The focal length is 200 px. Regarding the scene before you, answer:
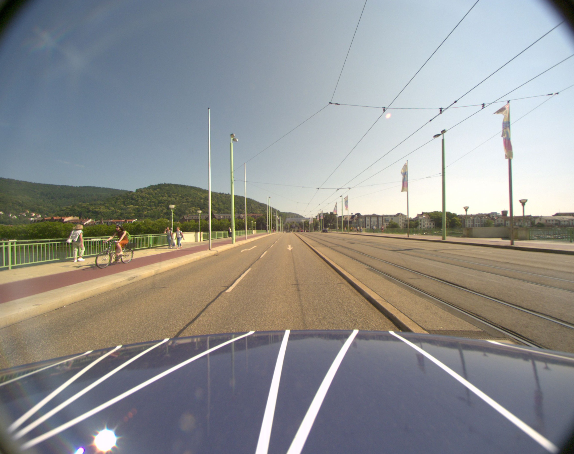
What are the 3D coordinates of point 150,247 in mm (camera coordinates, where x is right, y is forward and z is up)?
(-10050, 14745, -1332)

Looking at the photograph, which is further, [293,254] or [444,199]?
[444,199]

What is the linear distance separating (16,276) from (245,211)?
64.6 ft

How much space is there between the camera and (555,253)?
11.1m

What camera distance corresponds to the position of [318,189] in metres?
19.9

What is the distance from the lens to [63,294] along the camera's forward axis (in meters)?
5.03

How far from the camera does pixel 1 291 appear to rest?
531 centimetres

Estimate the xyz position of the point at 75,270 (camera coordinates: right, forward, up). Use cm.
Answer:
(-841, 798, -162)

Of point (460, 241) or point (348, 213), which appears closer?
point (460, 241)

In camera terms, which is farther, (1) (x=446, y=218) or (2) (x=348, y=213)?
(2) (x=348, y=213)

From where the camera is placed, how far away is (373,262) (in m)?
8.83

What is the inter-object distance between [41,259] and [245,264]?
8249mm

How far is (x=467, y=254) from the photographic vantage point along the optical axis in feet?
37.5

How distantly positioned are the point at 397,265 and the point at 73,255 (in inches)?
553

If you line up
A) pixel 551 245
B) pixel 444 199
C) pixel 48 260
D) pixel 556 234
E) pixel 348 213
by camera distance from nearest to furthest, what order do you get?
pixel 48 260 → pixel 551 245 → pixel 556 234 → pixel 444 199 → pixel 348 213

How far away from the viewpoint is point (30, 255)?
7879 millimetres

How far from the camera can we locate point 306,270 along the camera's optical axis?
7.97 metres

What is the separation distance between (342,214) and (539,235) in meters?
42.6

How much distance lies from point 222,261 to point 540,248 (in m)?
19.4

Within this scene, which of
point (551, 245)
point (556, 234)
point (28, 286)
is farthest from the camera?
point (556, 234)

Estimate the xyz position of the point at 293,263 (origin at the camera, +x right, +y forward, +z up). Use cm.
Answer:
(27, 966, -162)

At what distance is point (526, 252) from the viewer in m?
12.5

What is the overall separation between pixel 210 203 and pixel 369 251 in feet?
36.0
